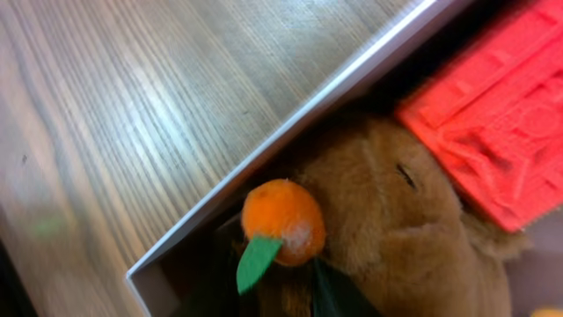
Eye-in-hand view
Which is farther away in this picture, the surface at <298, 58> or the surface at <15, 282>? surface at <15, 282>
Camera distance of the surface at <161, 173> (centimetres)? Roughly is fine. 19
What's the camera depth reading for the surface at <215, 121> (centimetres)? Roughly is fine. 18
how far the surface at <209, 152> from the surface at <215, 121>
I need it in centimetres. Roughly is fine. 2
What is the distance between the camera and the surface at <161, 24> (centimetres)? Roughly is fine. 19
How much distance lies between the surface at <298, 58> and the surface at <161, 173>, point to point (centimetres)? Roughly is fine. 12
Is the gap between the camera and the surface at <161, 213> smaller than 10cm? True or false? False
